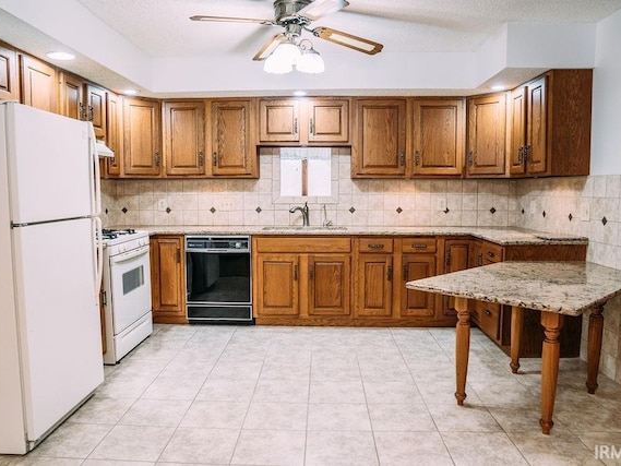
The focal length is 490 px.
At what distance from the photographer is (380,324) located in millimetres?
4557

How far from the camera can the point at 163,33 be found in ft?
12.2

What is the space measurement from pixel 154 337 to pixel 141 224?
140 centimetres

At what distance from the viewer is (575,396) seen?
3.01m

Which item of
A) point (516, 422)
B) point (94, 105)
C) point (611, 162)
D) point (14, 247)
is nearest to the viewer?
point (14, 247)

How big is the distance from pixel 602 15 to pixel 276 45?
230 centimetres

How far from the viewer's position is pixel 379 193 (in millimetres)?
5035

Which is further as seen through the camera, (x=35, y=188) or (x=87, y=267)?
(x=87, y=267)

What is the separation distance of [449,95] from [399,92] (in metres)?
0.49

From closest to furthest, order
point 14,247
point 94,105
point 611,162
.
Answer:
1. point 14,247
2. point 611,162
3. point 94,105

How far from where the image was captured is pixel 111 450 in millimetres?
2380

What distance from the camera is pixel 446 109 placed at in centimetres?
466

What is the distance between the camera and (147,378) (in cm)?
330

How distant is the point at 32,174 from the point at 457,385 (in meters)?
2.56

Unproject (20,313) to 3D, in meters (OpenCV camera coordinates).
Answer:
(-1.38, 0.38, 2.29)

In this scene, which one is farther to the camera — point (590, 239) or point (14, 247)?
point (590, 239)

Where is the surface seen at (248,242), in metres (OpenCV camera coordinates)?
(-0.57, 0.09, 4.49)

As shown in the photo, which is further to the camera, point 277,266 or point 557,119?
point 277,266

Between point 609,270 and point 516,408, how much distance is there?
1.14 m

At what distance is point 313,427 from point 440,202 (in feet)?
10.0

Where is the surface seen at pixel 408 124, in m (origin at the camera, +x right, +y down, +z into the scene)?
(0.93, -1.02, 4.66)

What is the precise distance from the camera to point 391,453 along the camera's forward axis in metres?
2.36

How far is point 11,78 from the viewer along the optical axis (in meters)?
2.94
